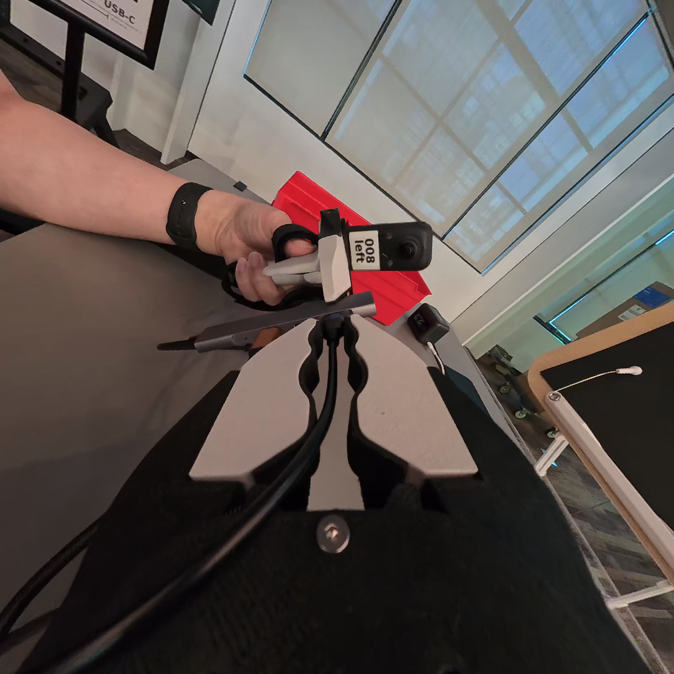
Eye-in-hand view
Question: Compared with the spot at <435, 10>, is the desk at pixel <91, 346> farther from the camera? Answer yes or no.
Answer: no

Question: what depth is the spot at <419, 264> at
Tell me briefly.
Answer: Around 0.274 m.

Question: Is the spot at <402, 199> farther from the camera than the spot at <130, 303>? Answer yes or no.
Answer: yes

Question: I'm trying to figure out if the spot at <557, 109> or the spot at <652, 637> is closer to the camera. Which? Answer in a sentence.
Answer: That would be the spot at <652, 637>.

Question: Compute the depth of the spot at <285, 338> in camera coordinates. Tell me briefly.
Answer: Somewhere near 0.112 m.

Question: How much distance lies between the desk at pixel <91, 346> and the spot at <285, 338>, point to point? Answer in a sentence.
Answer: That's roughly 0.183 m.

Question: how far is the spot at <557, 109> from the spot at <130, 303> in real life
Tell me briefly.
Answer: Straight line: 3.565 m.

